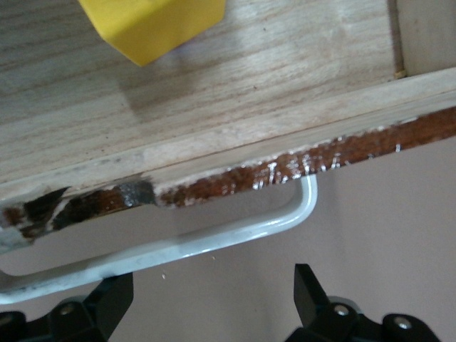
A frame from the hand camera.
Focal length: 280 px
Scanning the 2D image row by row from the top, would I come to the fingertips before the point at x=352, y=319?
Yes
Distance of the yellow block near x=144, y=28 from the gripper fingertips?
6 in
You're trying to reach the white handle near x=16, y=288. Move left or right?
Left
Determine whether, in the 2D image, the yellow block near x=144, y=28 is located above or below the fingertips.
Above
